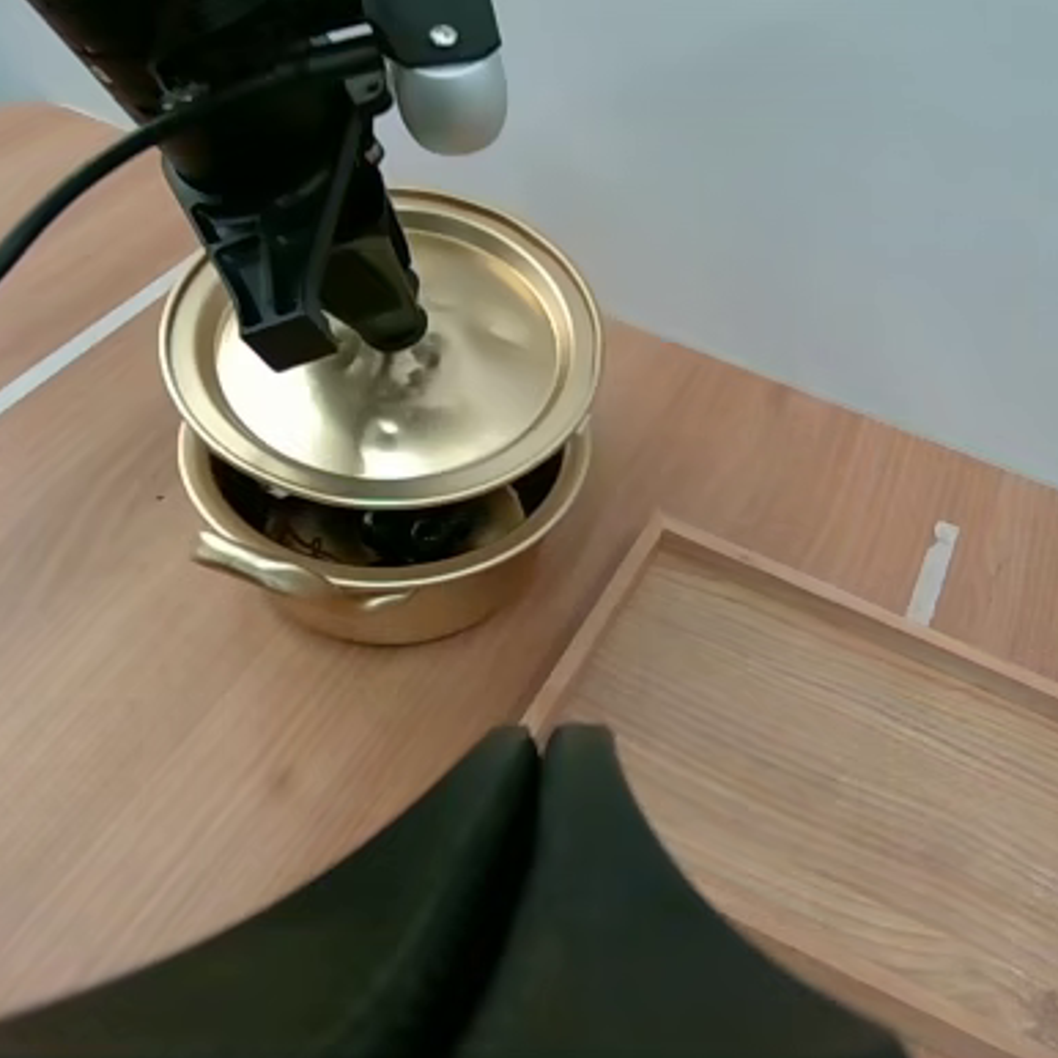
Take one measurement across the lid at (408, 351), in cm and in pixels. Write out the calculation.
True size ≈ 16.3 cm
Edges: (190, 426), (587, 291)
Size in pixels = √((587 − 190)² + (426 − 291)²) = 419 px
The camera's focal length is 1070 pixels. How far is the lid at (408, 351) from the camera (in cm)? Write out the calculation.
Depth = focal length × true size / size in pixels = 1070 × 16.3 / 419 = 41.6 cm
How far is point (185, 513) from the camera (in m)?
0.480
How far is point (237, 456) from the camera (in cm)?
36.4
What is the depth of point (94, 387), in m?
0.527
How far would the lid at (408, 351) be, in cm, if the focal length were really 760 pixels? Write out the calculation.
Depth = focal length × true size / size in pixels = 760 × 16.3 / 419 = 29.6 cm
